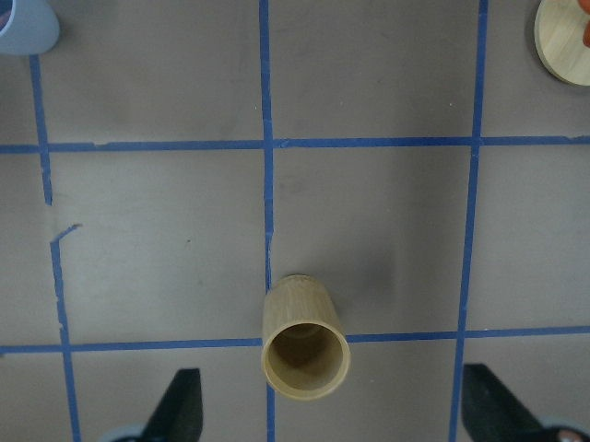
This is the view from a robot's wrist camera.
which farther point (89, 194) or point (173, 419):
Point (89, 194).
3D dist point (89, 194) to point (286, 91):
9.8 inches.
Distance (point (370, 186), point (452, 80)):
5.8 inches.
